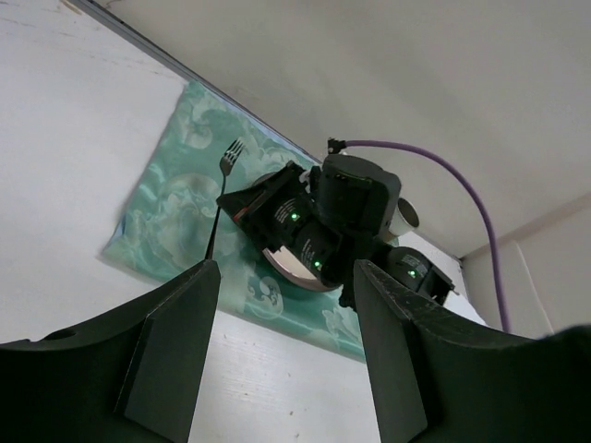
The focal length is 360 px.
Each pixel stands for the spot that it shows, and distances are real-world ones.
What is the direct line distance between the spot at pixel x=459, y=277 and the spot at pixel x=327, y=51? Answer: It comes to 69.4 cm.
Could you estimate how far the spot at pixel x=327, y=51 is from the camera? Answer: About 62.0 cm.
Give me the range from the camera to the spot at pixel x=396, y=414. Answer: Depth: 8.6 cm.
Out of the spot at pixel x=459, y=277 and the spot at pixel x=360, y=200, which is closer in? Answer: The spot at pixel x=360, y=200 is closer.
The spot at pixel x=512, y=275 — depth? Answer: It's roughly 95.3 cm from the lens.
What distance separates the spot at pixel x=28, y=235 from the camera? Answer: Depth: 35.9 cm.
Could you check if the spot at pixel x=440, y=236 is closer to the camera than 200 cm? True or false? Answer: True
